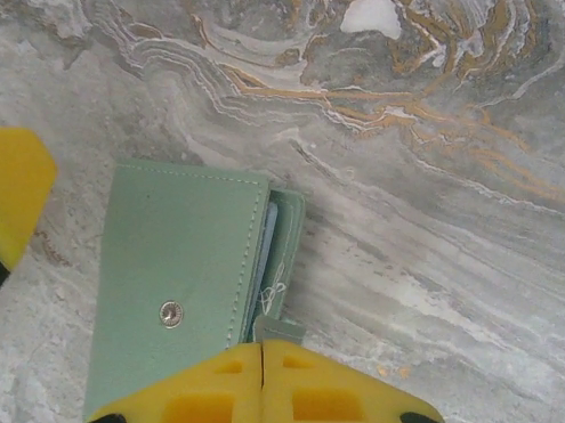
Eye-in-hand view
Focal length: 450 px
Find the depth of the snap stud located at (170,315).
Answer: About 0.160m.
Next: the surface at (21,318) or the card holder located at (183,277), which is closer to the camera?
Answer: The card holder located at (183,277).
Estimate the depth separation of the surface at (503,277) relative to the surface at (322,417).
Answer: About 0.076m.
